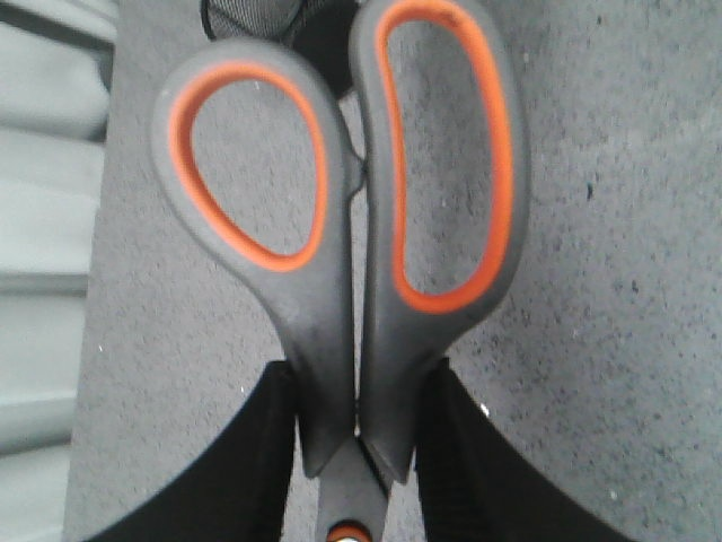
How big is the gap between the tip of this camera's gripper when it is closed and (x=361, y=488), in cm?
1.6

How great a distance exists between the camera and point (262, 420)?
87mm

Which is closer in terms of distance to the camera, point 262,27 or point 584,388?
point 584,388

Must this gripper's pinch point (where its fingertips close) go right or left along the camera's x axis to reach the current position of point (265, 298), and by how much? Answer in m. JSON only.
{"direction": "left", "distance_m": 0.018}

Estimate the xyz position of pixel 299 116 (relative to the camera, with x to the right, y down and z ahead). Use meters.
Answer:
(-0.049, -0.104, 0.441)

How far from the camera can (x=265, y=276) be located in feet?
0.334

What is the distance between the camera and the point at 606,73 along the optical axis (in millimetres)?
333

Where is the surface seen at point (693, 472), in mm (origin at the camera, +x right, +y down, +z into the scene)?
(167, 113, 282)

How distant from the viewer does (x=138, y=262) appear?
1.654 feet

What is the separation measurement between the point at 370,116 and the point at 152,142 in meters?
0.039

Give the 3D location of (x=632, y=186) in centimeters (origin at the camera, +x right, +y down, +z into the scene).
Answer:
(15.3, -3.5, 31.7)

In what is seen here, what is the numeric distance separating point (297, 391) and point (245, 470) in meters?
0.029

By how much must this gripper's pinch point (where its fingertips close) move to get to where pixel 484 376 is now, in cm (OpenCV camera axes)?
(7.5, 4.5, 22.4)

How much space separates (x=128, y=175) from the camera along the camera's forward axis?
0.529m

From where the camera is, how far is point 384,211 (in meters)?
0.103

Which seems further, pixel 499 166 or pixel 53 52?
pixel 53 52

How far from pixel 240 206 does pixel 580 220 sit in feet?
0.860

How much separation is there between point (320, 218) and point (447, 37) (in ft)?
1.068

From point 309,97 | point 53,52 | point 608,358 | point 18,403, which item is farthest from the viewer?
point 53,52

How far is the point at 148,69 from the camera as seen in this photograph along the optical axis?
53.9cm

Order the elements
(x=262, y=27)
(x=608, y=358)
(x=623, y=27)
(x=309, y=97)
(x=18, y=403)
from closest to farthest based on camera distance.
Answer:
(x=309, y=97)
(x=608, y=358)
(x=623, y=27)
(x=262, y=27)
(x=18, y=403)

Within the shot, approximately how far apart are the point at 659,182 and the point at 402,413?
0.868ft

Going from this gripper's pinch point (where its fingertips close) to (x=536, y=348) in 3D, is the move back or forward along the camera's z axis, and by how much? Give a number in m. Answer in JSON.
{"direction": "forward", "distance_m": 0.212}

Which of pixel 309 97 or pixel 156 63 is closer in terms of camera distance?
pixel 309 97

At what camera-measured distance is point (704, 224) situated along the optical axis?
0.974 ft

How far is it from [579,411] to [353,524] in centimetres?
23.5

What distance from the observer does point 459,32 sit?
10.1 cm
